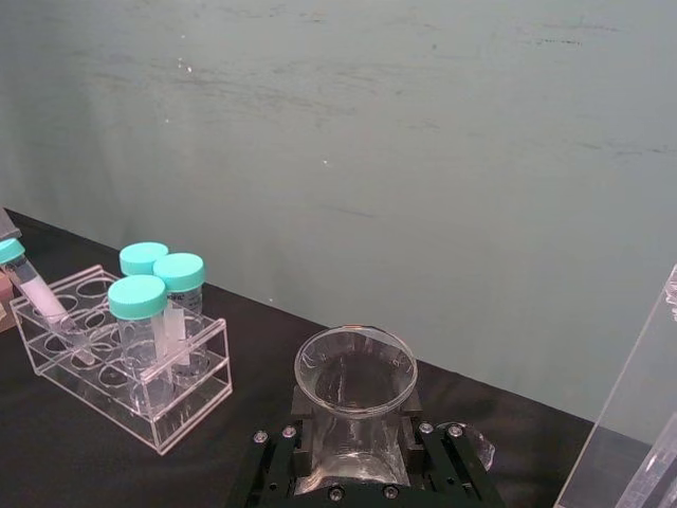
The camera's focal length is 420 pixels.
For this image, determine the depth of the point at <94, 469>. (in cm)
28 cm
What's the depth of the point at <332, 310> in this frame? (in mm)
931 mm
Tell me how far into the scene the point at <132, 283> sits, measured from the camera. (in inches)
10 in
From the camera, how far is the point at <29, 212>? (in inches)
55 in
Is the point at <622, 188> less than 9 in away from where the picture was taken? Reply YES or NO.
NO
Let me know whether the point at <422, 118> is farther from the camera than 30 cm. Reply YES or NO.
YES
